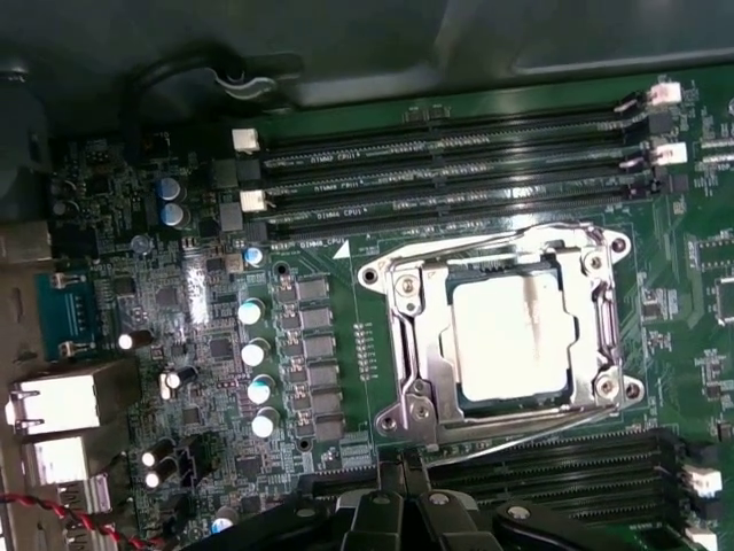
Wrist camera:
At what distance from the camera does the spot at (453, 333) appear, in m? 0.164 meters
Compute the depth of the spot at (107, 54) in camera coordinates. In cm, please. 11.9 centimeters
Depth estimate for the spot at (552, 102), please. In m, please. 0.166 meters
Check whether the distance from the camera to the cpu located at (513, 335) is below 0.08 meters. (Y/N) N
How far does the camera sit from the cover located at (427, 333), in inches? 6.5 inches
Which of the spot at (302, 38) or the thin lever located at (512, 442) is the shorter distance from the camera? the spot at (302, 38)
